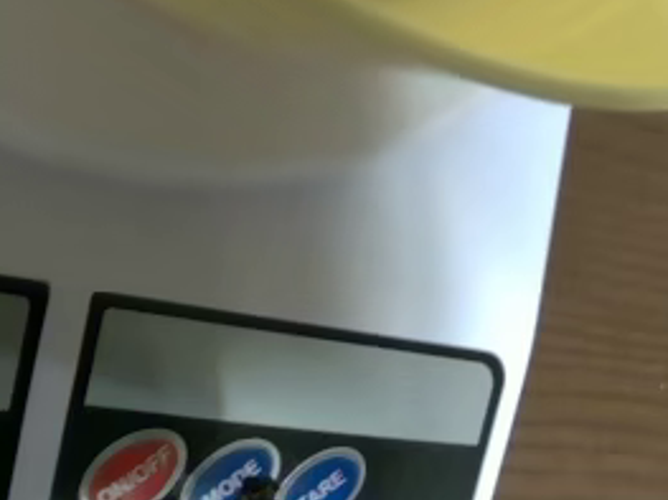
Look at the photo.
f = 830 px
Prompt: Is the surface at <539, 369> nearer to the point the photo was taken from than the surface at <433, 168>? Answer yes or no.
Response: no

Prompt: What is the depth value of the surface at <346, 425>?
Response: 0.122m

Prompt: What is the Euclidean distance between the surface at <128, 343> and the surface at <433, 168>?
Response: 0.051m

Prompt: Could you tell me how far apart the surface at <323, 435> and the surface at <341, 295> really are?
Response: 0.021m

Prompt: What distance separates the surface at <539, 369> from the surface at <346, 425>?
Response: 0.059m

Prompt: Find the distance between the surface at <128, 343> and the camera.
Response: 0.104m

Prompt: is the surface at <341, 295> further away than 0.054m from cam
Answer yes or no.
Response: yes

